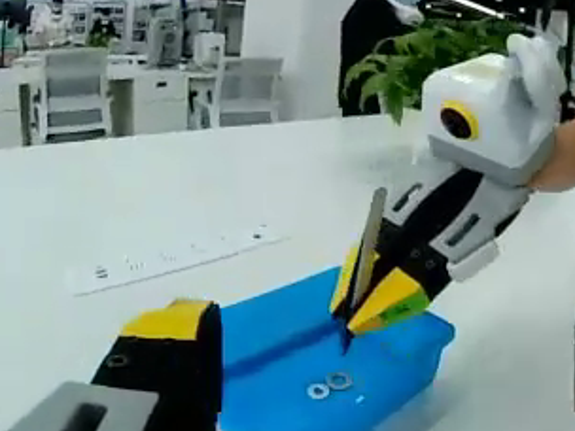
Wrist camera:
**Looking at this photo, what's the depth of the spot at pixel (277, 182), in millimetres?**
Estimated at 691 mm.

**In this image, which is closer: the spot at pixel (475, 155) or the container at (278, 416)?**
The spot at pixel (475, 155) is nearer.

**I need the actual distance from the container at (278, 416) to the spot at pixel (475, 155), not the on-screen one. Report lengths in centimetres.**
Looks like 21.2 cm.

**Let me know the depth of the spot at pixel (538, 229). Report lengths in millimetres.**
Maybe 508 mm.

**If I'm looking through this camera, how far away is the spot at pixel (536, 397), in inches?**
Roughly 9.3 in from the viewpoint.

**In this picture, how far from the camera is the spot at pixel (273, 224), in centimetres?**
Around 53.8 cm.

